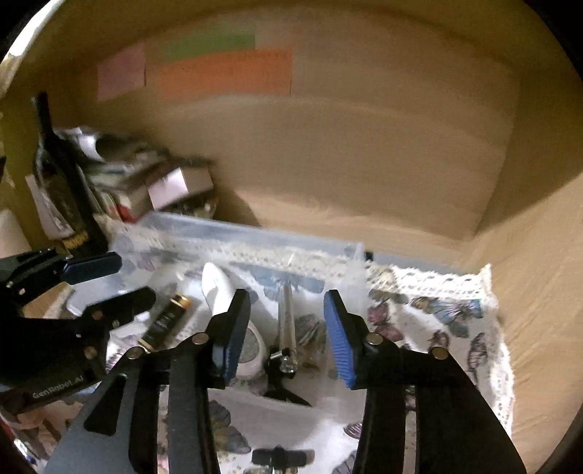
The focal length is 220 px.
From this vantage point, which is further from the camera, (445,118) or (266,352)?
(445,118)

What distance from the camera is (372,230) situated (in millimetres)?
324

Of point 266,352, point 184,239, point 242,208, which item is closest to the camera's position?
point 266,352

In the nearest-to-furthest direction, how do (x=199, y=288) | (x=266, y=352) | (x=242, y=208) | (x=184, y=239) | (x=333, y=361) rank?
(x=266, y=352) → (x=333, y=361) → (x=199, y=288) → (x=184, y=239) → (x=242, y=208)

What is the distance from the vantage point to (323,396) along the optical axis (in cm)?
16.4

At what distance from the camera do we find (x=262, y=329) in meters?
0.219

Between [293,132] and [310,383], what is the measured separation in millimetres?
282

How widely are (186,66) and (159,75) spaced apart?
5.4cm

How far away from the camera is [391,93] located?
20.0 cm

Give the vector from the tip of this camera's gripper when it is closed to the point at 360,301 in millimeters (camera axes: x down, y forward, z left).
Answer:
(10, 36, -57)

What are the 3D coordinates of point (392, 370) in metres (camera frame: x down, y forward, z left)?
(0.041, 0.057, -0.034)

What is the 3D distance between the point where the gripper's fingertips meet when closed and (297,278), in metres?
0.146

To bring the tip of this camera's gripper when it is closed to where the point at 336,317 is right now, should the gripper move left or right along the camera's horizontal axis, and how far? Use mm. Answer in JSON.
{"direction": "right", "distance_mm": 21}

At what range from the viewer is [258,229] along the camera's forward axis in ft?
0.748

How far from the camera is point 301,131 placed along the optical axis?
0.852 feet

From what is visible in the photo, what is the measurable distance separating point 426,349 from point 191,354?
0.239 meters

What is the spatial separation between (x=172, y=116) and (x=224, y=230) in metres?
0.212

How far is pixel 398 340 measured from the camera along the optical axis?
0.206 metres

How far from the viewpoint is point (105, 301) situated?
98 millimetres

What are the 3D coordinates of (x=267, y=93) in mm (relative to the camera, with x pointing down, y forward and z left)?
(-185, 235, 22)

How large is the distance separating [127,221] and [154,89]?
0.211 meters

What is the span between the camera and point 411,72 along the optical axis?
0.174 m

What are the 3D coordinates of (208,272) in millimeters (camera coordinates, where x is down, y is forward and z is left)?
(36, 252, 91)

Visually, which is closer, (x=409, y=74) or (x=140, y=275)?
(x=409, y=74)

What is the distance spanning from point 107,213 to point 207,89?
0.239 metres

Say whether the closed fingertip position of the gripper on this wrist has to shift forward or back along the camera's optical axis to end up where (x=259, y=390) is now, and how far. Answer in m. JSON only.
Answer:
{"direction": "forward", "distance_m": 0.038}
